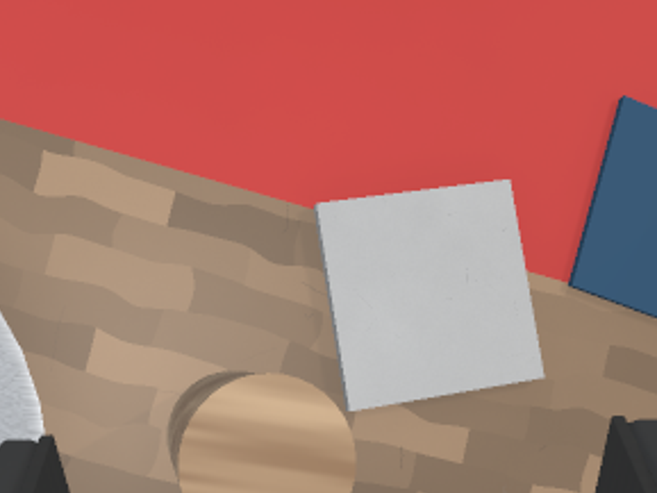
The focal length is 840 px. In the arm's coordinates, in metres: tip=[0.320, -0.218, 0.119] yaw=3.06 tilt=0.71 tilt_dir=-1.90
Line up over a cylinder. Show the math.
Cylinder: pixel (262, 460)
Going straight down, the gripper lands at: (291, 445)
Gap right in the image ~ -0.006 m
Gap up in the image ~ -0.002 m
Image right, in the arm's axes = (cos(yaw), sin(yaw)) = (cos(3.06), sin(3.06)) = (-0.997, 0.082)
Image up, in the arm's axes = (-sin(yaw), cos(yaw)) = (-0.082, -0.997)
Move = gap right * image right + gap up * image up = -0.006 * (-0.997, 0.082) + (-0.002) * (-0.082, -0.997) = (0.006, 0.002) m
Target = tip + move = (0.320, -0.218) + (0.006, 0.002) = (0.326, -0.216) m
Length of the move = sqrt(0.006**2 + 0.002**2) = 0.006 m
Lined up before the move (within 0.02 m)? 0.006 < 0.02, so yes
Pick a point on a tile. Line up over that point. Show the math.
Tile: pixel (428, 294)
Going straight down, the gripper lands at: (291, 445)
Gap right in the image ~ 0.051 m
Gap up in the image ~ 0.033 m
Image right, in the arm's axes = (cos(yaw), sin(yaw)) = (cos(3.06), sin(3.06)) = (-0.997, 0.082)
Image up, in the arm's axes = (-sin(yaw), cos(yaw)) = (-0.082, -0.997)
Move = gap right * image right + gap up * image up = 0.051 * (-0.997, 0.082) + 0.033 * (-0.082, -0.997) = (-0.054, -0.029) m
Target = tip + move = (0.320, -0.218) + (-0.054, -0.029) = (0.266, -0.247) m
Length of the move = sqrt((-0.054)**2 + (-0.029)**2) = 0.061 m
Lined up before the move (within 0.02 m)? 0.061 >= 0.02, so no
